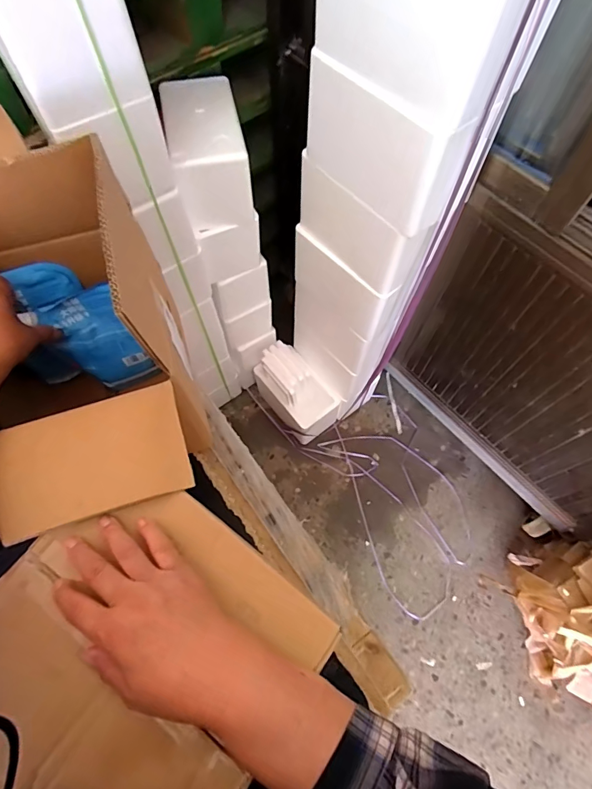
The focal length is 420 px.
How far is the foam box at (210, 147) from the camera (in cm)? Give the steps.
Endpoints: (193, 79), (222, 225)
Real size ≈ 30.8 cm
Size in pixels = sqrt((222 - 193)^2 + (225 - 79)^2) = 149 px
Depth = focal length * real size / size in pixels = 420 * 30.8 / 149 = 86.8 cm
